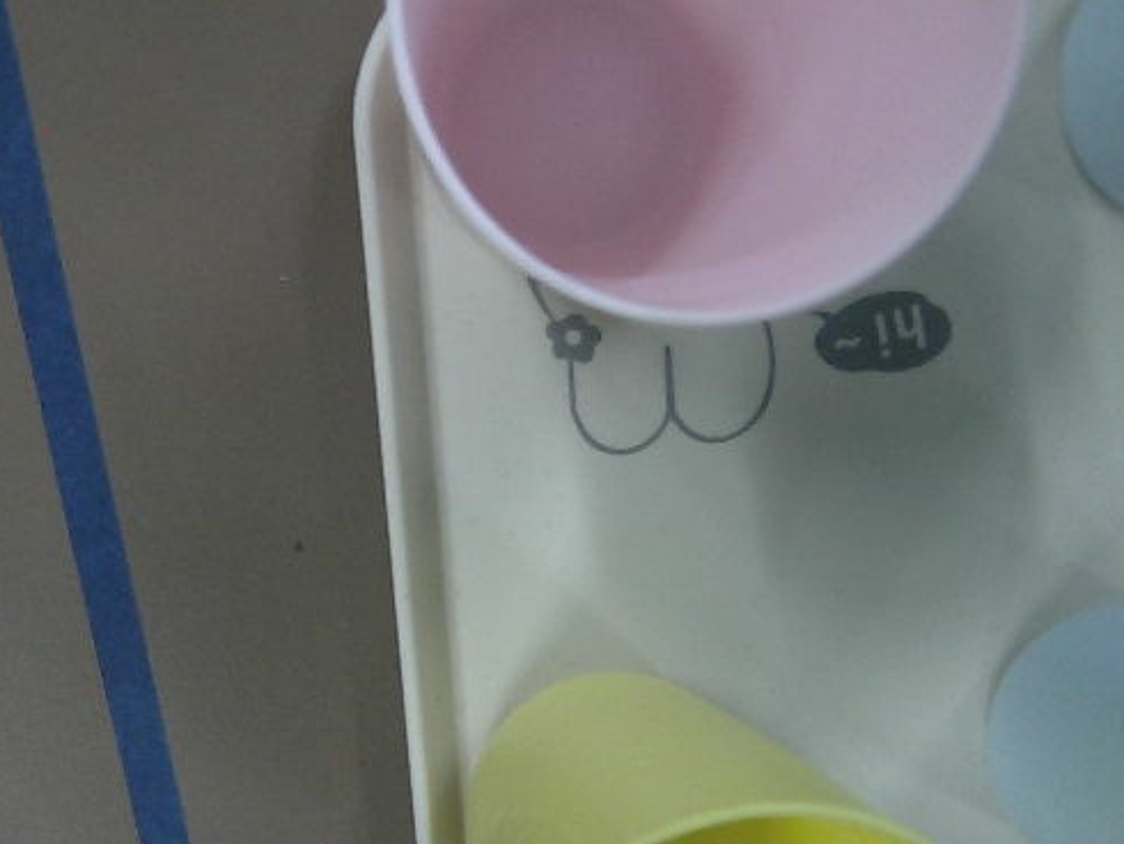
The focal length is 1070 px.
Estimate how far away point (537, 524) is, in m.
0.215
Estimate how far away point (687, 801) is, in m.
0.160
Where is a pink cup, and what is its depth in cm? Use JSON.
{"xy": [700, 99], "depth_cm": 20.2}
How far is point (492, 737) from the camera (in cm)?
21.9
